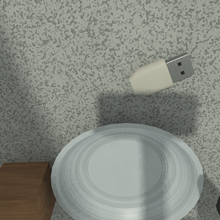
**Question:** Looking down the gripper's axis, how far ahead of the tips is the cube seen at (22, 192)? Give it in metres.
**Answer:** 0.027

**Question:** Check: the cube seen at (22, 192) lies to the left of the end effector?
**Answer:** yes

